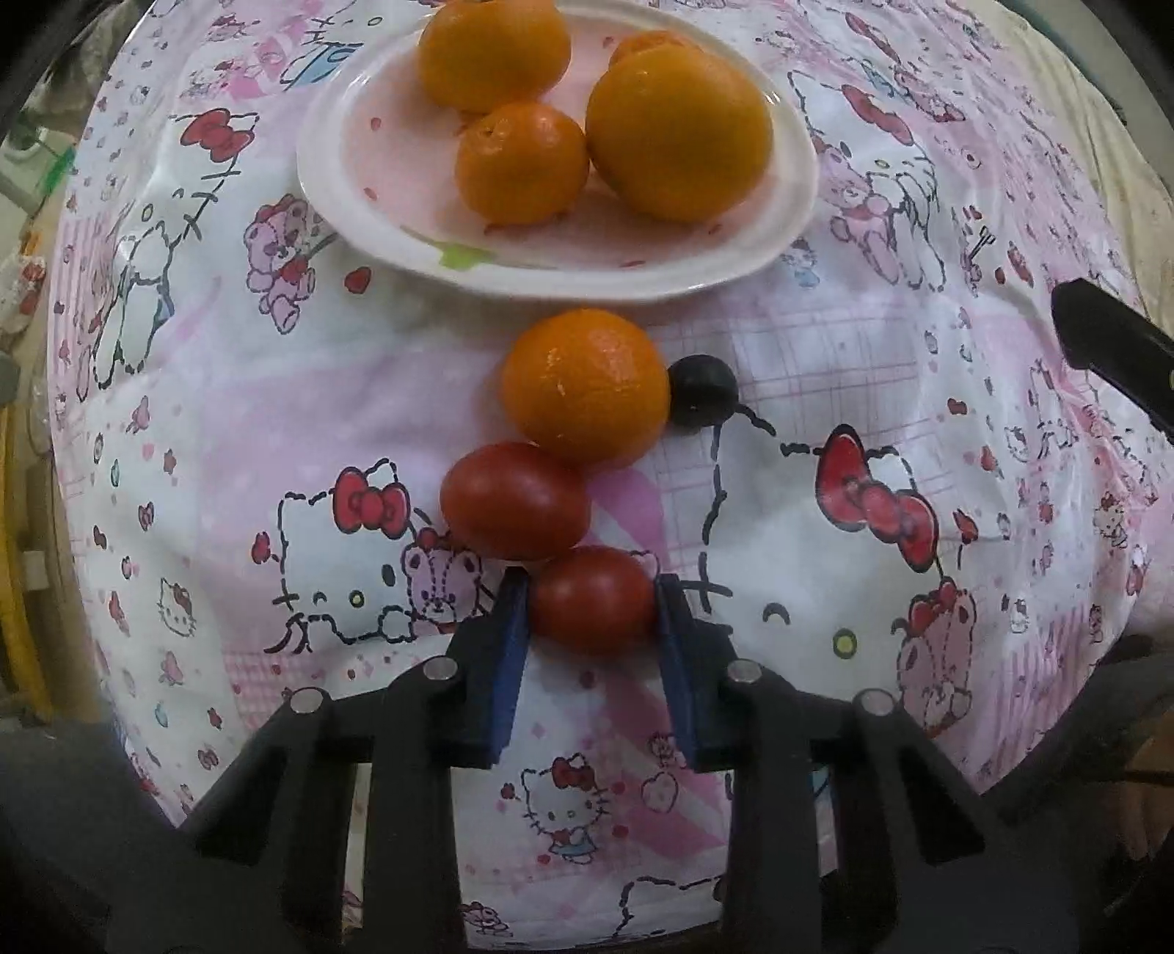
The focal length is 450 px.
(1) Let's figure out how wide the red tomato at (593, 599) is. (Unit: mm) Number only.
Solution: 31
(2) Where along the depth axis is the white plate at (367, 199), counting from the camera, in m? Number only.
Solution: 0.114
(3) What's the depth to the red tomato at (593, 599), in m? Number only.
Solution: 0.103
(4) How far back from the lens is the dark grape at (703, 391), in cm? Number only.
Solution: 11.8
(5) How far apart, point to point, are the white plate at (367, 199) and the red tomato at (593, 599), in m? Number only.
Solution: 0.139
